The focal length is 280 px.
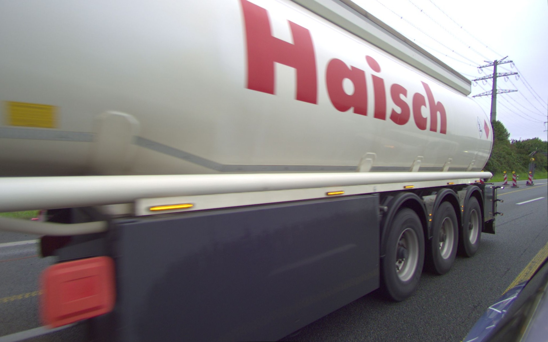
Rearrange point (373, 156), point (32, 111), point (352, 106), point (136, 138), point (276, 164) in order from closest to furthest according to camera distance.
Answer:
point (32, 111), point (136, 138), point (276, 164), point (352, 106), point (373, 156)

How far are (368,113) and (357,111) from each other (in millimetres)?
231

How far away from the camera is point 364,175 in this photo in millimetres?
2810

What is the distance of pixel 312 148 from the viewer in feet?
8.16

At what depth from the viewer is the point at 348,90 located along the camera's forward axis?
2489 mm

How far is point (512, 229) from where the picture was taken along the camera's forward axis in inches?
278

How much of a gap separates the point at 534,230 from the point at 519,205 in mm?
5990

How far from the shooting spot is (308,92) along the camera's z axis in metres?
2.15

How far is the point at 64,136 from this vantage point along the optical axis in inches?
52.6

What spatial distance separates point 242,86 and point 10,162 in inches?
49.3

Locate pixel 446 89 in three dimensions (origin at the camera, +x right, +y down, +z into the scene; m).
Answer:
(2.79, -1.20, 4.49)

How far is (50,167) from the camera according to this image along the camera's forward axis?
1.52 m

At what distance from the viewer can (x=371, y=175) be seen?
9.50 ft

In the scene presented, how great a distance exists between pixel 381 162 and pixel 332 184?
110 centimetres

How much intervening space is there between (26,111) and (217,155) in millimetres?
944

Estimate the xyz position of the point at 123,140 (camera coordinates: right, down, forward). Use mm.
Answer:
(-830, -152, 1604)

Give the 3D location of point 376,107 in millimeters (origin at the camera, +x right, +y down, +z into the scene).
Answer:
(1042, -572, 2795)

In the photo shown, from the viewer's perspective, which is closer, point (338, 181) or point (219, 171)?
point (219, 171)

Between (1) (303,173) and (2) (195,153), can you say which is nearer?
(2) (195,153)

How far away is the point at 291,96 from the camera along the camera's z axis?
215cm

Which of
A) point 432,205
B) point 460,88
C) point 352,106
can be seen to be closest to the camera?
point 352,106

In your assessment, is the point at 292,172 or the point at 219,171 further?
the point at 292,172

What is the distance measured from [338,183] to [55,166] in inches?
80.3
